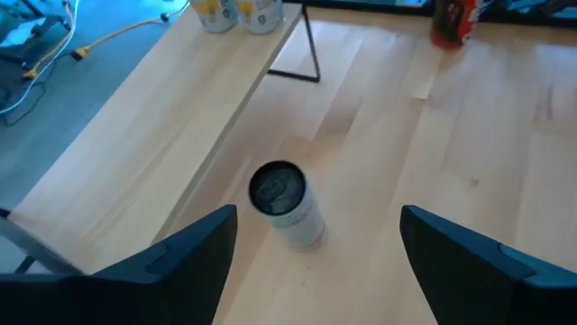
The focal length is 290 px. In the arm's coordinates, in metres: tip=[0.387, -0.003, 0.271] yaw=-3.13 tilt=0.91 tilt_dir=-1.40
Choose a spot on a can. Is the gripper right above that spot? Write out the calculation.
Can: pixel (281, 195)
Where the gripper would land: (347, 302)
Offset right in the image ≈ -0.045 m
Offset up in the image ≈ 0.072 m
Image right, in the arm's axes = (cos(yaw), sin(yaw)) = (cos(-3.13), sin(-3.13)) = (-1.000, -0.012)
Image up, in the arm's axes = (-sin(yaw), cos(yaw)) = (0.012, -1.000)
Move = offset right × image right + offset up × image up = -0.045 × (-1.000, -0.012) + 0.072 × (0.012, -1.000) = (0.046, -0.071) m
New position = tip + move = (0.387, -0.003) + (0.046, -0.071) = (0.433, -0.074) m
Length of the move = √(0.046² + (-0.071)²) = 0.085 m
Lined up (within 0.02 m)? 0.085 ≥ 0.02, so no
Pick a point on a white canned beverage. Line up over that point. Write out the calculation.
White canned beverage: pixel (217, 22)
Where the gripper would land: (347, 302)
Offset right in the image ≈ -0.135 m
Offset up in the image ≈ 0.330 m
Image right, in the arm's axes = (cos(yaw), sin(yaw)) = (cos(-3.13), sin(-3.13)) = (-1.000, -0.012)
Image up, in the arm's axes = (-sin(yaw), cos(yaw)) = (0.012, -1.000)
Move = offset right × image right + offset up × image up = -0.135 × (-1.000, -0.012) + 0.330 × (0.012, -1.000) = (0.139, -0.328) m
New position = tip + move = (0.387, -0.003) + (0.139, -0.328) = (0.526, -0.331) m
Length of the move = √(0.139² + (-0.328)²) = 0.356 m
Lined up to begin with (within 0.02 m)? 0.356 ≥ 0.02, so no
